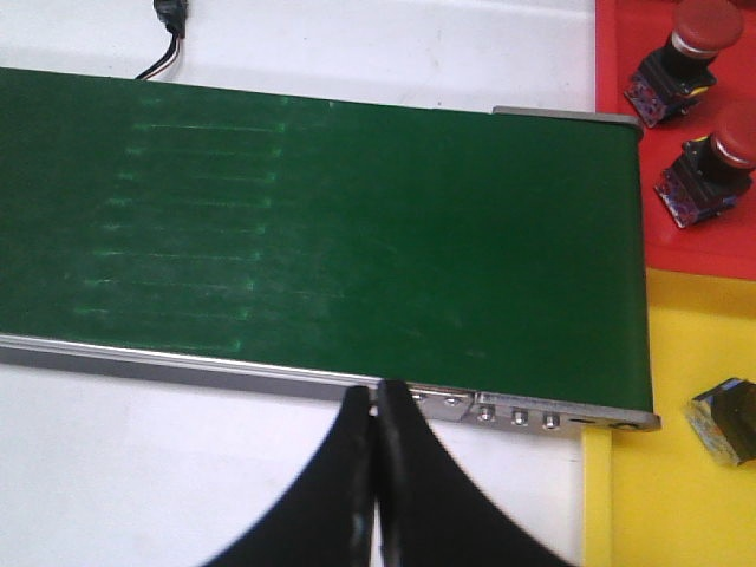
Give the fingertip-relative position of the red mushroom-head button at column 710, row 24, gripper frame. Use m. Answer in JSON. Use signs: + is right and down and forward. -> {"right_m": 0.178, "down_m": -0.084, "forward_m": 0.249}
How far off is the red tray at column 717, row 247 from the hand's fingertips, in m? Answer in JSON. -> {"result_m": 0.311}
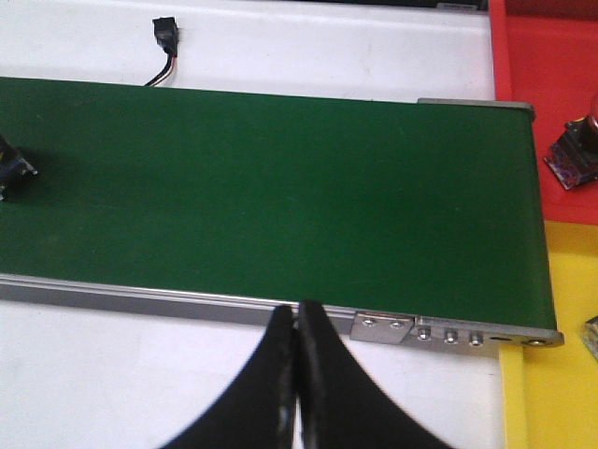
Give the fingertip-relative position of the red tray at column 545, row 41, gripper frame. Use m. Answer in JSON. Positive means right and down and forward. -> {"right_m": 0.224, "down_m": -0.069, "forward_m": 0.360}
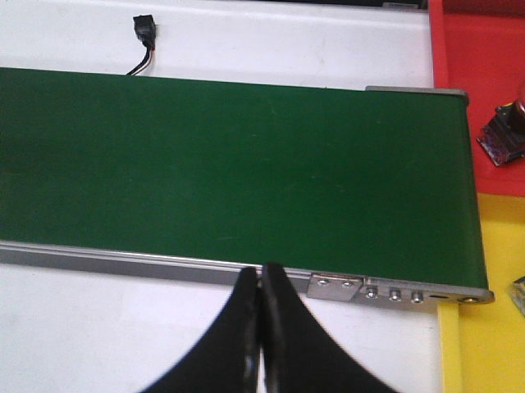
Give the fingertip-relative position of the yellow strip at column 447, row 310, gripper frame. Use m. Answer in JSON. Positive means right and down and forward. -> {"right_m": 0.127, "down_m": 0.111, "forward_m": 0.140}
